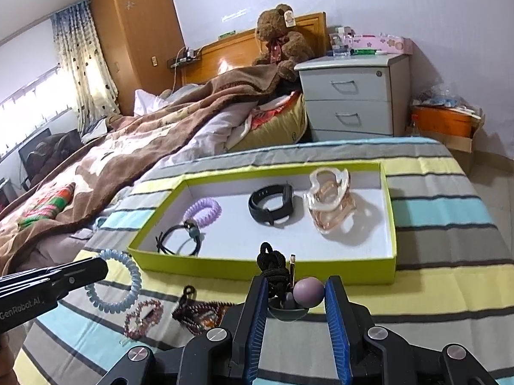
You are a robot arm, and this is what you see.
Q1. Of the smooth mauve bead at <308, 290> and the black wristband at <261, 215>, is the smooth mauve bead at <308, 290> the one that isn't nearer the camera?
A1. no

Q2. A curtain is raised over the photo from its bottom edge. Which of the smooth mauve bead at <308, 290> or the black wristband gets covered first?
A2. the smooth mauve bead

